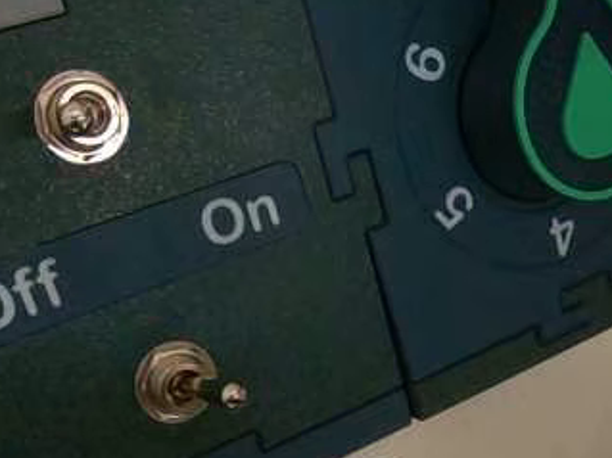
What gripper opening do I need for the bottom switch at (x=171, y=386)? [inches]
0.7 in
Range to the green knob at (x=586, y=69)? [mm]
170 mm
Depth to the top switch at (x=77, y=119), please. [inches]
5.9 in
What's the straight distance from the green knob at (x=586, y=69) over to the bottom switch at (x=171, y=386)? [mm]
106 mm
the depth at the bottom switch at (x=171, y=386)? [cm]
16.6 cm
